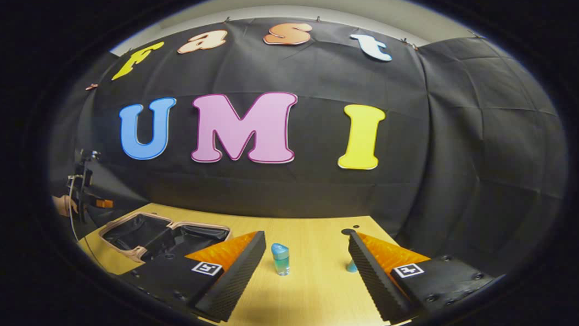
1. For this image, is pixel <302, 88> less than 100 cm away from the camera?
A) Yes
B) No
A
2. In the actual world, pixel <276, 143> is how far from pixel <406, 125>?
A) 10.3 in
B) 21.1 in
B
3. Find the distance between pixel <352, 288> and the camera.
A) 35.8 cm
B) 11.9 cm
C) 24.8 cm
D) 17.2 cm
C
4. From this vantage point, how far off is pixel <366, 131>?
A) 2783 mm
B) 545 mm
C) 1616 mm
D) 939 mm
B
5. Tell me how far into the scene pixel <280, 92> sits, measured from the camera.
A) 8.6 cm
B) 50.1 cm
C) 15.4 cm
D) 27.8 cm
B
